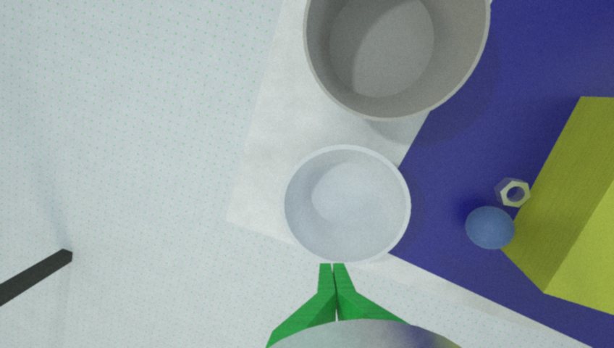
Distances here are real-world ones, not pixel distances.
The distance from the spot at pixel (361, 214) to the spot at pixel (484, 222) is 0.119 meters.
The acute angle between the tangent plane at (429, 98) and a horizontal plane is 80°.
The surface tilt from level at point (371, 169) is 55°.
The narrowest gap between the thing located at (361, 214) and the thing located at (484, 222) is 0.070 meters.
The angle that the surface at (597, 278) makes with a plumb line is 90°.
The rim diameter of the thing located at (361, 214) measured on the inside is 0.116 meters.
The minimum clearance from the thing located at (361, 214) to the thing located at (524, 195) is 0.100 meters.
